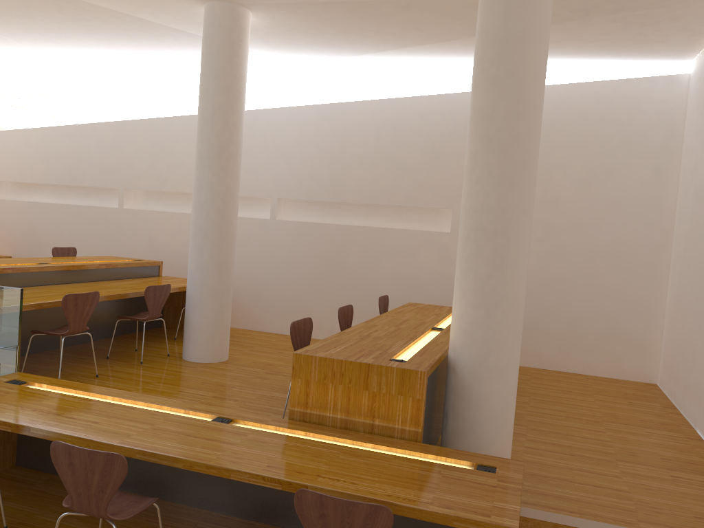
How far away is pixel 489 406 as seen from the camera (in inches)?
139

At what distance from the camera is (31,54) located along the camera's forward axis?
7.88 m

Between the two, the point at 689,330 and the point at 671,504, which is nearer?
the point at 671,504

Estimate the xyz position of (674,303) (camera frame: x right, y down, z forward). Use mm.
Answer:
(3065, 375, 5790)

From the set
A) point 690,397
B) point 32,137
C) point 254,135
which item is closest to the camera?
point 690,397

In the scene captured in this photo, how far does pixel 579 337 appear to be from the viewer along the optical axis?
641 cm

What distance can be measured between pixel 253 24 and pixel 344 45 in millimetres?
954

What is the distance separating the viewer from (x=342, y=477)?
267 centimetres

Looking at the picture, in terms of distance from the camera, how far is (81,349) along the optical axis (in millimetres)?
5765

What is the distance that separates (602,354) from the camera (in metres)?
6.35

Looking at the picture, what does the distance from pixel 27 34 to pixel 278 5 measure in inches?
143

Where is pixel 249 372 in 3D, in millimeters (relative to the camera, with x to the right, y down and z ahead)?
(-908, 957, 5388)

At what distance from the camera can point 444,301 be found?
6.82 meters

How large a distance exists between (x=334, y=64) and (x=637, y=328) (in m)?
4.41

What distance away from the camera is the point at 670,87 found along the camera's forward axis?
240 inches

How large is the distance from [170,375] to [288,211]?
305 centimetres

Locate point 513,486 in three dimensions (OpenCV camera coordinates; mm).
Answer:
(721, 991, 2716)

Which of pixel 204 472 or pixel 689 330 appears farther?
pixel 689 330

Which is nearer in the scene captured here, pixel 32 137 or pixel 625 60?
pixel 625 60

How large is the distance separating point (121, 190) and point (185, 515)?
5.57 m

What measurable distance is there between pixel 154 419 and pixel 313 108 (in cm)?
481

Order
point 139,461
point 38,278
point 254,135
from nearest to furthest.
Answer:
1. point 139,461
2. point 38,278
3. point 254,135

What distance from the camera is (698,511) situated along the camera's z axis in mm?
3157
